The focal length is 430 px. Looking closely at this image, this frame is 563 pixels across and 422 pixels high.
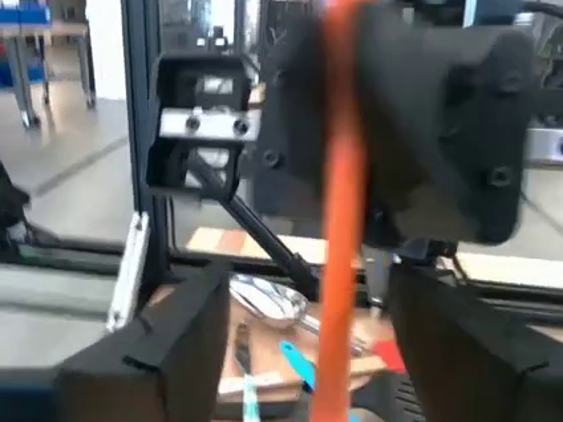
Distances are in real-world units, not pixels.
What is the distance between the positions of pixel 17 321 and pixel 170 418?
2.024 metres

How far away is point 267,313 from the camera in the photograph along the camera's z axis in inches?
20.60

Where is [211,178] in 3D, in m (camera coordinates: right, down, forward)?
(-0.027, -0.012, 0.164)

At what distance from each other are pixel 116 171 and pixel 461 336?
3597mm

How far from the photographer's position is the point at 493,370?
6.6 cm

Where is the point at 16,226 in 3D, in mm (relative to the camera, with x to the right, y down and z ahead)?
(-396, 23, 634)

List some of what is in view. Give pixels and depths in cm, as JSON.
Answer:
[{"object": "orange handle", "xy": [341, 224], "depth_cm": 10.0}]

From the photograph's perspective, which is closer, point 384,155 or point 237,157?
point 384,155

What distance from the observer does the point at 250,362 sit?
18.85 inches

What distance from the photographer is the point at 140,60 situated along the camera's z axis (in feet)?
1.621

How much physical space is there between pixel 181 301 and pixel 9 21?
5.124m

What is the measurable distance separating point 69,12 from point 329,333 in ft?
19.682

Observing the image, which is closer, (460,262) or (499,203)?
(499,203)

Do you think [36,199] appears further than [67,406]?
Yes

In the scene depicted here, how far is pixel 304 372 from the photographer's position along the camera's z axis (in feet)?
1.475

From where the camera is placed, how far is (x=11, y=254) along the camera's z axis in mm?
622

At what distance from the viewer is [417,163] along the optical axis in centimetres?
10.0

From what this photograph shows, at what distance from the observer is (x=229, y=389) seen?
17.07 inches
